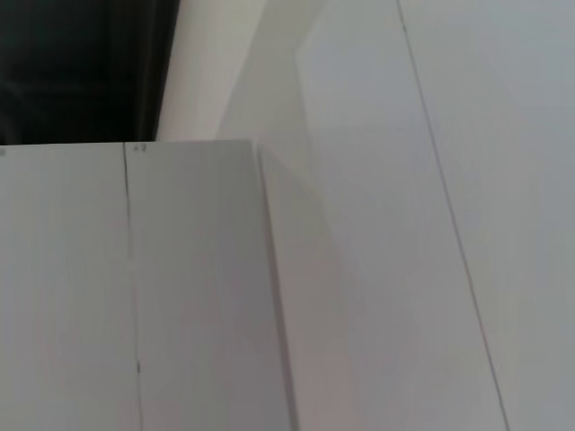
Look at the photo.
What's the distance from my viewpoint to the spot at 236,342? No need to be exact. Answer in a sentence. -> The distance from the camera to the spot at 236,342 is 52 inches.
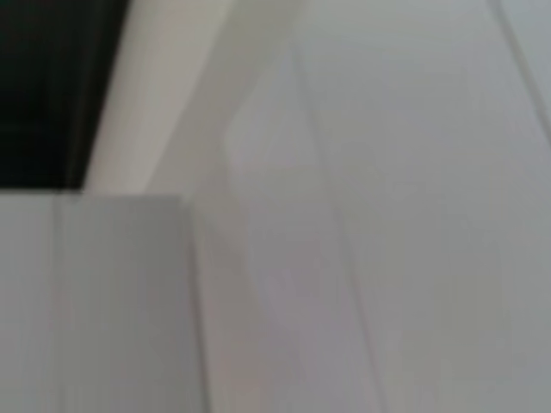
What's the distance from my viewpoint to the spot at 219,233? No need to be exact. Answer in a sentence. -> The distance from the camera to the spot at 219,233 is 41 inches.
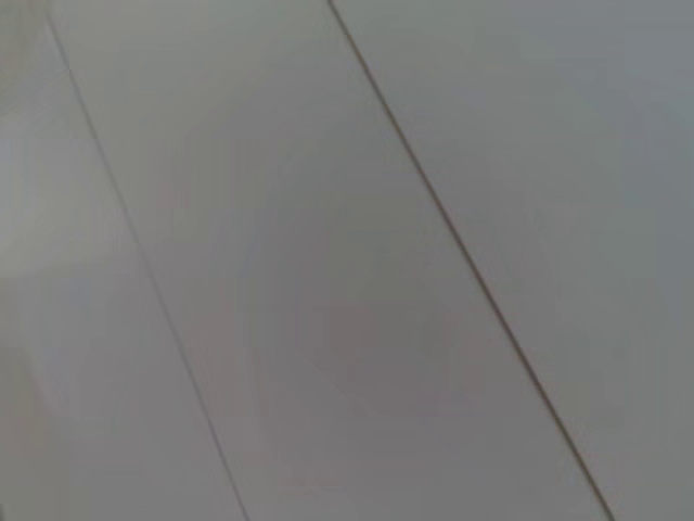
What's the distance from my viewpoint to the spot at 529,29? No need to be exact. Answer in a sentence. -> The distance from the camera to the spot at 529,29 is 17 inches.
